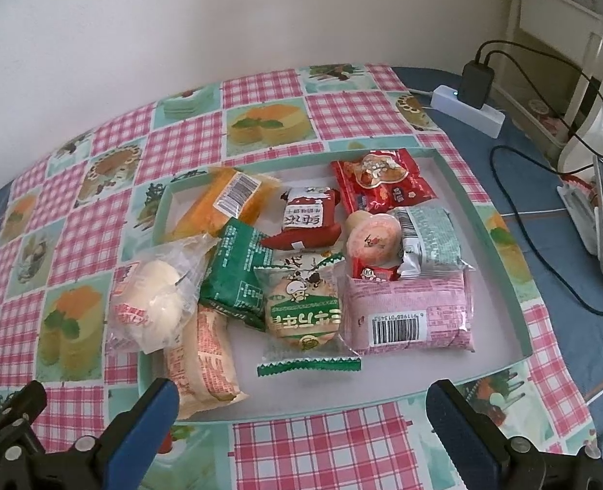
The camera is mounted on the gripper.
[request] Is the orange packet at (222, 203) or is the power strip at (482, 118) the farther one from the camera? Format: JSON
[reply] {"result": "power strip"}
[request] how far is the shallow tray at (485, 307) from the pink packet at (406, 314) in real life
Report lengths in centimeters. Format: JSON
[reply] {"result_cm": 9.1}
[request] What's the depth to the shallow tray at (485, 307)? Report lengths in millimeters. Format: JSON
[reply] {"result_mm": 211}
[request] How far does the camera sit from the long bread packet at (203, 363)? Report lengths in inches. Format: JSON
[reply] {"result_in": 6.6}
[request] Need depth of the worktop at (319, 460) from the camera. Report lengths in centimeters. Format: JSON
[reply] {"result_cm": 15.6}
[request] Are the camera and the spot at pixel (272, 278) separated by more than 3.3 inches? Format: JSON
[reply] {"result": true}
